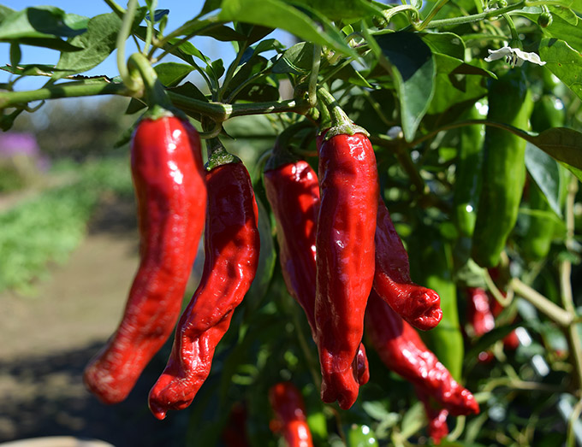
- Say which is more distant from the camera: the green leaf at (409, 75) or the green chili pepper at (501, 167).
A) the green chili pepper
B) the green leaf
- A
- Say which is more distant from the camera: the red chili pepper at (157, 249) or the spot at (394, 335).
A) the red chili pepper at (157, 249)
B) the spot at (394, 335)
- B
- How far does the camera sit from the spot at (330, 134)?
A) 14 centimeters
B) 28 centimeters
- B
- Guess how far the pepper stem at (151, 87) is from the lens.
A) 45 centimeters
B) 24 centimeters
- B
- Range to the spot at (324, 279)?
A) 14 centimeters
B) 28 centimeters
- B
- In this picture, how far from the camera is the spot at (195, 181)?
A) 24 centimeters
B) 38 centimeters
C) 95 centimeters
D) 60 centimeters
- A
